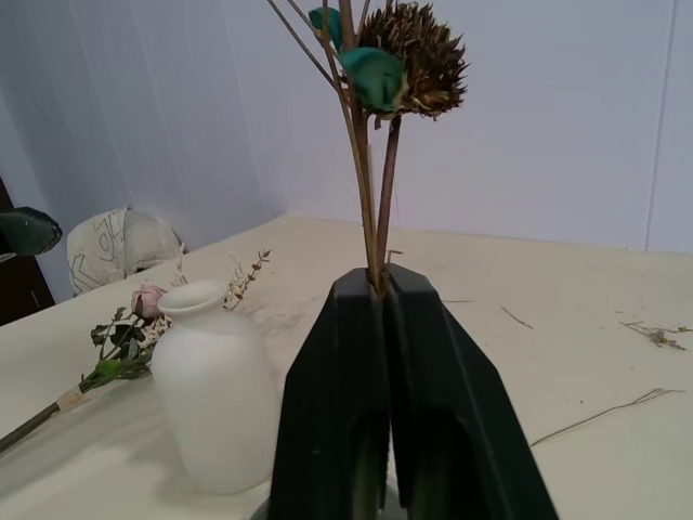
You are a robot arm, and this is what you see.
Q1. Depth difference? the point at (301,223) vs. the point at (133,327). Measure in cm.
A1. approx. 54.6 centimetres

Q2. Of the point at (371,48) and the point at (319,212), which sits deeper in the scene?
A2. the point at (319,212)

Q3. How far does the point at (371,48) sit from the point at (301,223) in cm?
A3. approx. 86.5 centimetres

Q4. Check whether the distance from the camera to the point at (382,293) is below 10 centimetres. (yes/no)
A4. yes

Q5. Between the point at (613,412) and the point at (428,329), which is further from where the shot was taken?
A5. the point at (613,412)

